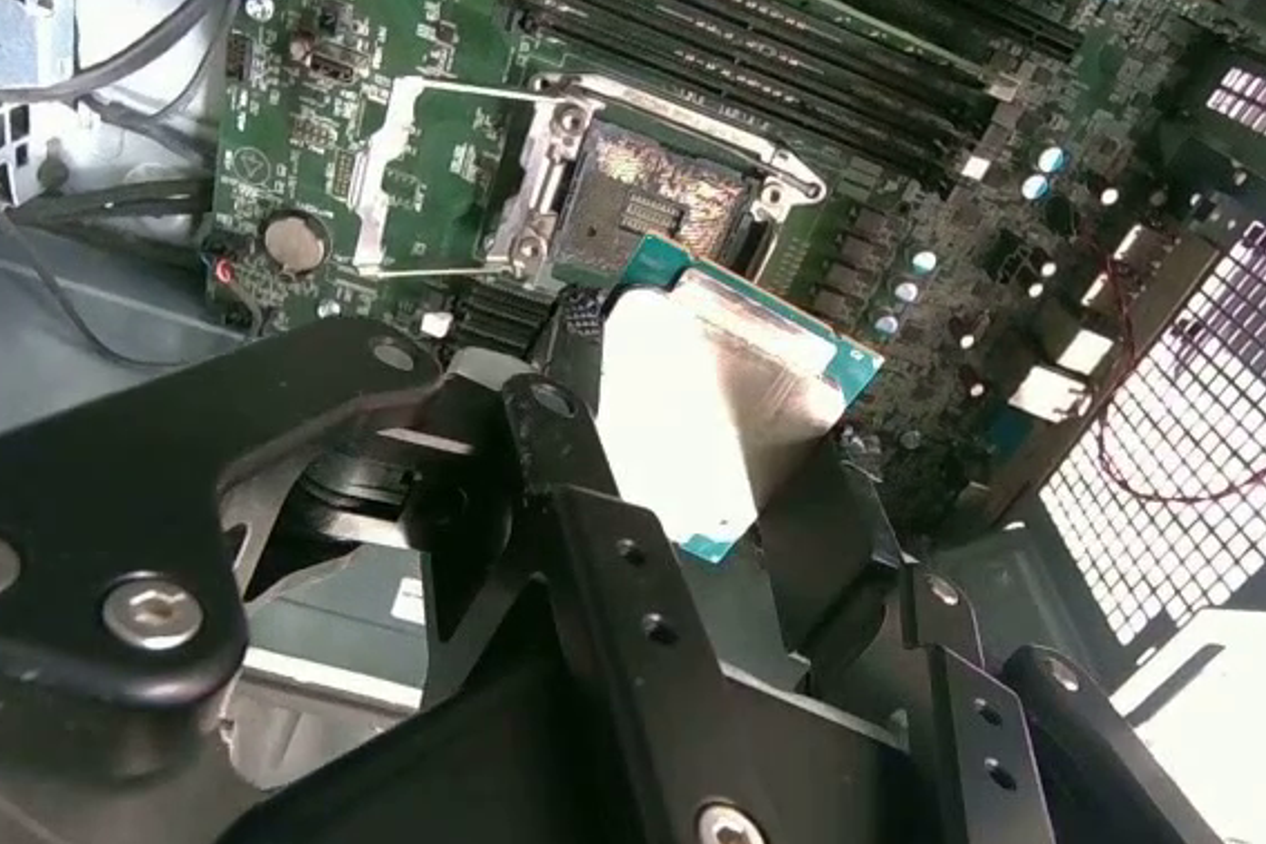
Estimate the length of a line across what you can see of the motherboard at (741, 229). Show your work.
Real span ≈ 32.1 cm
Edges: (215, 229), (1166, 229)
Span in the image = 1166 − 215 = 951 px
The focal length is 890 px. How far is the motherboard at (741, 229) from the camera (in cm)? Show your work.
Depth = focal length × real span / span in the image = 890 × 32.1 / 951 = 30.0 cm
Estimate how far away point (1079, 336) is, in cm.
29.4
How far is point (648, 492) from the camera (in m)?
0.145
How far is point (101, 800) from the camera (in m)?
0.056
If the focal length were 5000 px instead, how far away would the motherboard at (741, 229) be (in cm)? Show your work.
Depth = focal length × real span / span in the image = 5000 × 32.1 / 951 = 168.8 cm
